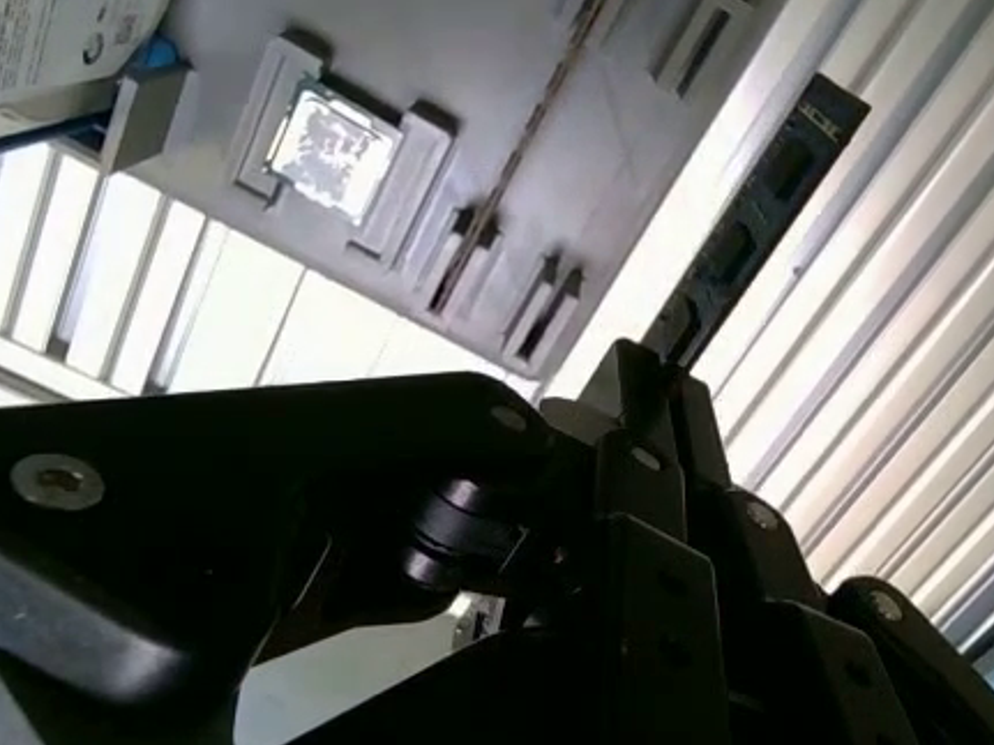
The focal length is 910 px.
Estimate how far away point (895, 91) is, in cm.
31.5
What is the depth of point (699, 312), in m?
0.150
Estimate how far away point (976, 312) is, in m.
0.354
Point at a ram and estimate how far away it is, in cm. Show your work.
Position in the image: (752, 224)
Opposite edges: (666, 356), (843, 91)
Apparent size = √((843 − 666)² + (356 − 91)²) = 319 px
True size ≈ 4.9 cm
Distance from the camera = focal length × true size ÷ apparent size = 910 × 4.9 ÷ 319 = 14.0 cm
